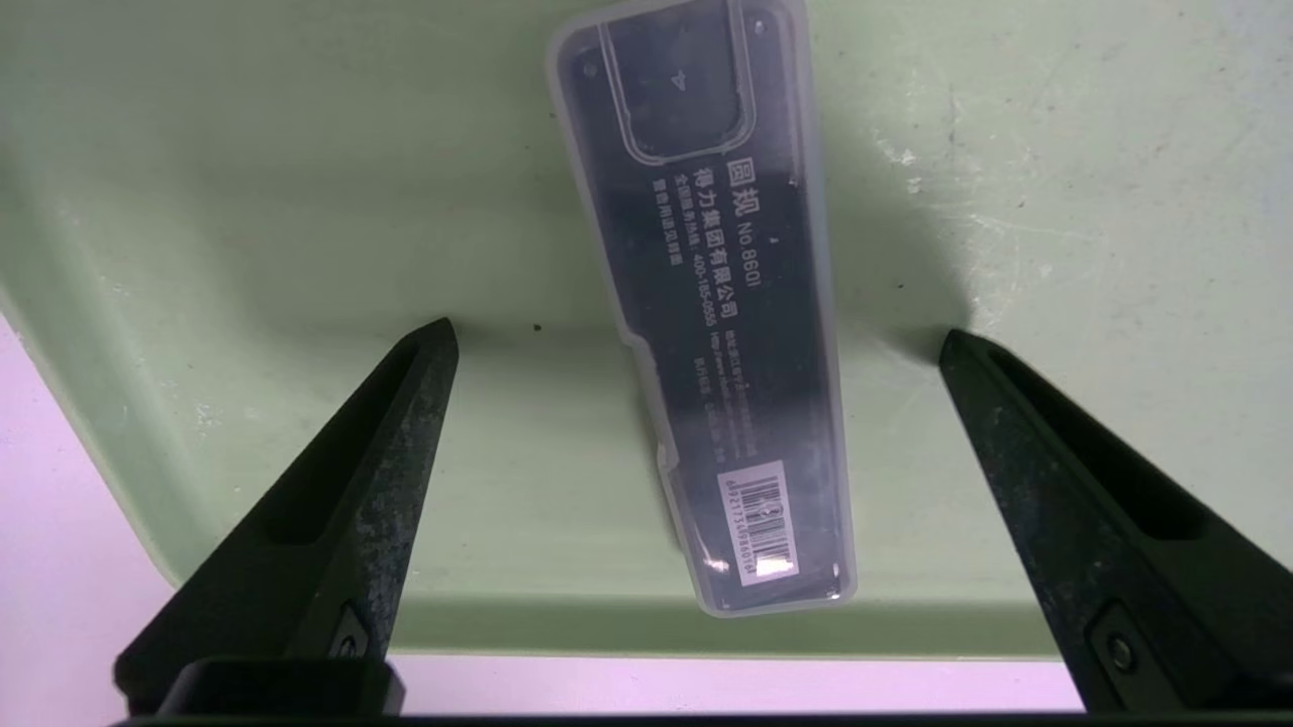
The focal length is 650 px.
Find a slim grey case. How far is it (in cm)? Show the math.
Pixel: (727, 334)
Edges: (619, 315), (831, 292)
Apparent span = sqrt((831 - 619)**2 + (315 - 292)**2) = 213 px
Actual span ~ 3.5 cm
Distance = focal length * actual span / apparent span = 650 * 3.5 / 213 = 10.7 cm
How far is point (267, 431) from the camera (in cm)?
14.0
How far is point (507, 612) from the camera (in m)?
0.169
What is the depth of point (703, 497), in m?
0.129
